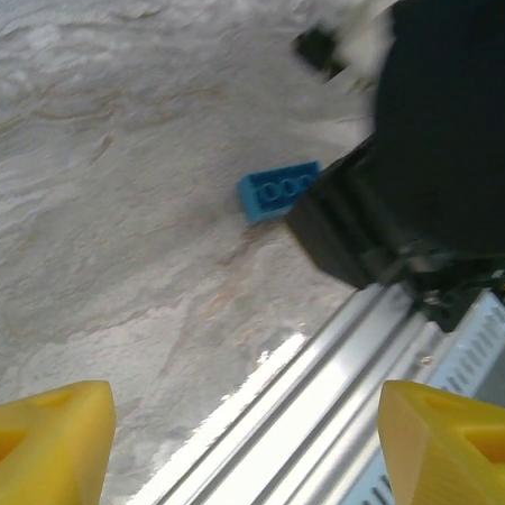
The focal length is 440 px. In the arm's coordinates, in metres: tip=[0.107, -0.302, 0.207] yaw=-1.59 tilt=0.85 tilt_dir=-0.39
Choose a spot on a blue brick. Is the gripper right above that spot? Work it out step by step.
Blue brick: pixel (271, 191)
Where the gripper would land: (127, 394)
Gap right in the image ≈ 0.088 m
Gap up in the image ≈ 0.138 m
Image right, in the arm's axes = (cos(yaw), sin(yaw)) = (cos(-1.59), sin(-1.59)) = (-0.019, -1.000)
Image up, in the arm's axes = (-sin(yaw), cos(yaw)) = (1.000, -0.019)
Move = gap right * image right + gap up * image up = 0.088 * (-0.019, -1.000) + 0.138 * (1.000, -0.019) = (0.136, -0.091) m
Target = tip + move = (0.107, -0.302) + (0.136, -0.091) = (0.243, -0.393) m
Length of the move = sqrt(0.136^2 + (-0.091)^2) = 0.164 m
Lined up (within 0.02 m)? 0.164 >= 0.02, so no
